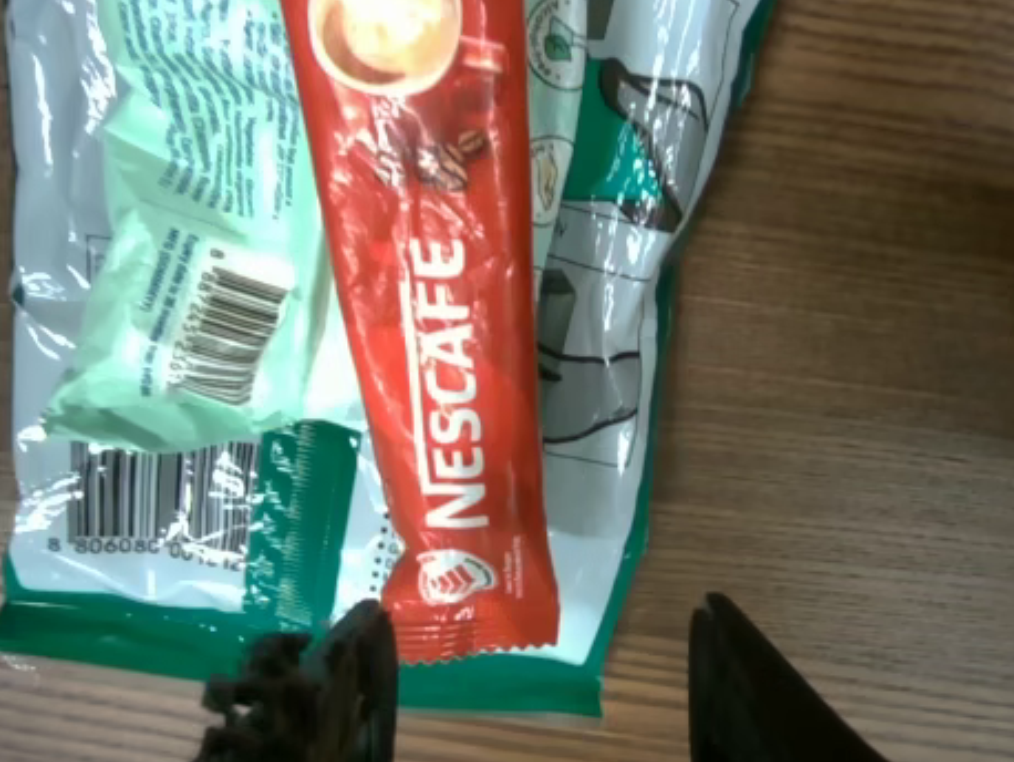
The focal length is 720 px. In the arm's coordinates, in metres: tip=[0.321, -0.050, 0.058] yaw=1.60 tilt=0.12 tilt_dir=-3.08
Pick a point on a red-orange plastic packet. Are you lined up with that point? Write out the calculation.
Red-orange plastic packet: pixel (406, 47)
Spot straight below the gripper: (544, 538)
Error right in the image ≈ -0.018 m
Error up in the image ≈ 0.074 m
Image right, in the arm's axes = (cos(yaw), sin(yaw)) = (cos(1.60), sin(1.60)) = (-0.029, 1.000)
Image up, in the arm's axes = (-sin(yaw), cos(yaw)) = (-1.000, -0.029)
Move = error right · image right + error up · image up = -0.018 · (-0.029, 1.000) + 0.074 · (-1.000, -0.029) = (-0.073, -0.020) m
Target = tip + move = (0.321, -0.050) + (-0.073, -0.020) = (0.248, -0.070) m
Length of the move = √((-0.073)² + (-0.020)²) = 0.076 m
Lined up (within 0.02 m)? 0.076 ≥ 0.02, so no
